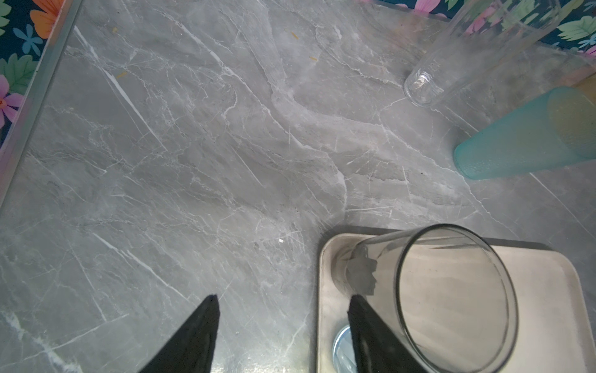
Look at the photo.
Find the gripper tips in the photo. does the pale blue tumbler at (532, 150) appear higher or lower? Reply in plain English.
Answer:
In the photo, the pale blue tumbler at (532, 150) appears higher than the gripper tips.
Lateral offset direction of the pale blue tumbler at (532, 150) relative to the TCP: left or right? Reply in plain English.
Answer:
Right, judging by the image.
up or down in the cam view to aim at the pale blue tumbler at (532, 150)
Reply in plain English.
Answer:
Head up to aim at the pale blue tumbler at (532, 150).
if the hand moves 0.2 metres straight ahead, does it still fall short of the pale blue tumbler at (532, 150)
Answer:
No.
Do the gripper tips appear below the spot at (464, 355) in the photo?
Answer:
No.
